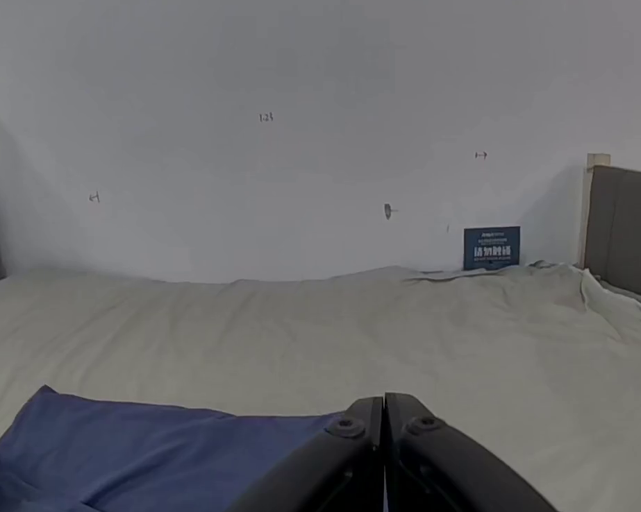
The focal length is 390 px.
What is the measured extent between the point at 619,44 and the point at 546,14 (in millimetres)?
270

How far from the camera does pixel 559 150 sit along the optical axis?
99.3 centimetres

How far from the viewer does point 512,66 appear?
94.5 cm

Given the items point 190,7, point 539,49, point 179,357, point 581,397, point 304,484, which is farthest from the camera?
point 190,7

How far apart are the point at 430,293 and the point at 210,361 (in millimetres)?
536

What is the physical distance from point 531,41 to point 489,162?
1.290 ft

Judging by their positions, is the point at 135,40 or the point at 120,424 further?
the point at 135,40

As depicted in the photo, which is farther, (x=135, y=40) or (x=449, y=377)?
(x=135, y=40)

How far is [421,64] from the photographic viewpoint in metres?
0.98

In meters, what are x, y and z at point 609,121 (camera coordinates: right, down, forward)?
(0.878, -0.411, 0.940)

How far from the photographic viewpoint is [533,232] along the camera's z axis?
1.07m

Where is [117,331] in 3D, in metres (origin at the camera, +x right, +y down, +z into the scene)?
(-0.472, 0.176, 0.840)

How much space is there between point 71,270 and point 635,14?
2.14 m

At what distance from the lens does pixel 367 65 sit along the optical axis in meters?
1.00

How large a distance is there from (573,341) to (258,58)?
1062 millimetres

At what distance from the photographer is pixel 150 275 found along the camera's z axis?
1.27 meters

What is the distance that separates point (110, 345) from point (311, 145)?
0.73 m

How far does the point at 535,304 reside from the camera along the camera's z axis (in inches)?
30.46

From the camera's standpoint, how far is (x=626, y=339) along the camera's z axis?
560mm

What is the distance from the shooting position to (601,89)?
0.92m

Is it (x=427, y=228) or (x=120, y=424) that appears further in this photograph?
(x=427, y=228)

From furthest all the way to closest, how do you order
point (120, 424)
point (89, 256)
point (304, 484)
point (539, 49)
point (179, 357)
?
1. point (89, 256)
2. point (539, 49)
3. point (179, 357)
4. point (120, 424)
5. point (304, 484)

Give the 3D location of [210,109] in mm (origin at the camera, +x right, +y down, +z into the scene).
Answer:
(-338, -424, 1096)
